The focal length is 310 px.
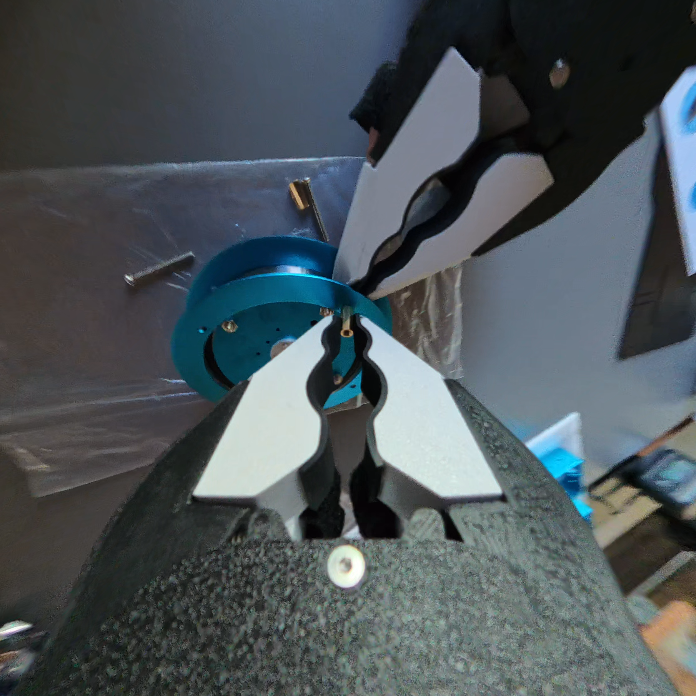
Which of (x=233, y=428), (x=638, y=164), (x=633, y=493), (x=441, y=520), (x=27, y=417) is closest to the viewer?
(x=441, y=520)

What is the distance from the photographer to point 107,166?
0.157 metres

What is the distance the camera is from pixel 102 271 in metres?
0.170

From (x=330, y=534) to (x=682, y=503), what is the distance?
1.561 ft

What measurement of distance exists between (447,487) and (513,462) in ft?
0.058

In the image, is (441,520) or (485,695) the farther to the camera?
(441,520)

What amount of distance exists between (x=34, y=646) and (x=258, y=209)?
33.0cm

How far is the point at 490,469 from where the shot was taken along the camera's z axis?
68 mm

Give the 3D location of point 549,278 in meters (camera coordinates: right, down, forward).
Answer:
(0.182, -0.062, 0.277)

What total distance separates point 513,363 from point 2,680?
449 millimetres

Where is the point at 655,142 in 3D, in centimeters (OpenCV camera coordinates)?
(26.5, -17.7, 26.7)

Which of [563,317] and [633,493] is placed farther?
[633,493]

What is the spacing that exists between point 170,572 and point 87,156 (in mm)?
192

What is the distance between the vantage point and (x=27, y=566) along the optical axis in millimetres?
206

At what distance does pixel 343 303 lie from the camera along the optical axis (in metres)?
0.148

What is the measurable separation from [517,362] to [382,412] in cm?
26.5

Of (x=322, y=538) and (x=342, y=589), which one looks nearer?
(x=342, y=589)

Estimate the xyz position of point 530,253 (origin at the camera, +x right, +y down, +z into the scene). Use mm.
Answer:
(155, -80, 262)

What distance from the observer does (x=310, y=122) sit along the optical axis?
0.591 feet

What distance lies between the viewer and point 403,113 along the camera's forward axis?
107 millimetres

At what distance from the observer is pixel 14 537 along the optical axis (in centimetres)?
19.7

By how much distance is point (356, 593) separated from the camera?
4.6 centimetres

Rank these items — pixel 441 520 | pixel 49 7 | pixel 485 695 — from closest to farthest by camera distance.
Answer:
pixel 485 695 → pixel 441 520 → pixel 49 7
